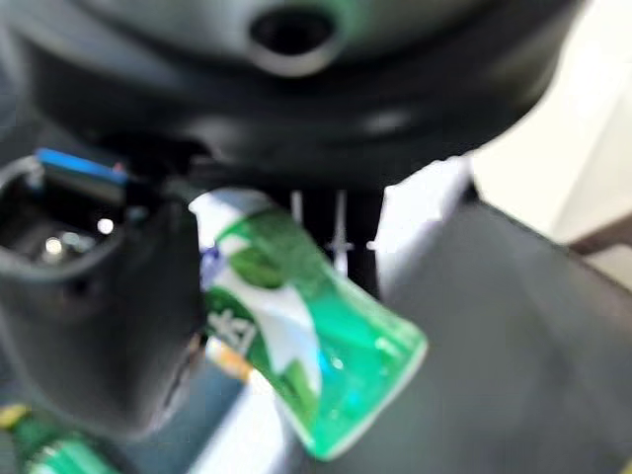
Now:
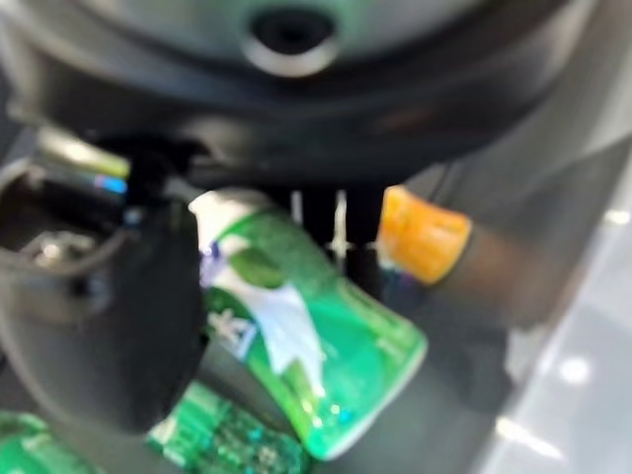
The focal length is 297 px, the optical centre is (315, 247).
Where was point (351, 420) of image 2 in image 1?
moved
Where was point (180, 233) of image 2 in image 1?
on the gripper
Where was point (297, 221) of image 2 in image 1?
on the gripper
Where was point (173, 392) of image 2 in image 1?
on the gripper
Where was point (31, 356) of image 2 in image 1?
on the gripper
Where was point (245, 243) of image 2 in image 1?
moved
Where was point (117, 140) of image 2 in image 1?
on the gripper
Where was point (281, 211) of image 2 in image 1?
on the gripper
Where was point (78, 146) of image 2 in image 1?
moved
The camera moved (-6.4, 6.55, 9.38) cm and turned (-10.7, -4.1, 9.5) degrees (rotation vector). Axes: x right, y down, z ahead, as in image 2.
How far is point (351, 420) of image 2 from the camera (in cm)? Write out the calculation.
Same point in image 1: it moved, so can't triangulate
Depth by eye ≈ 7.7 cm
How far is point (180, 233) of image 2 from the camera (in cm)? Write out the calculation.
Same point in image 1: it moves with the camera, so can't triangulate
Depth by eye ≈ 6.7 cm
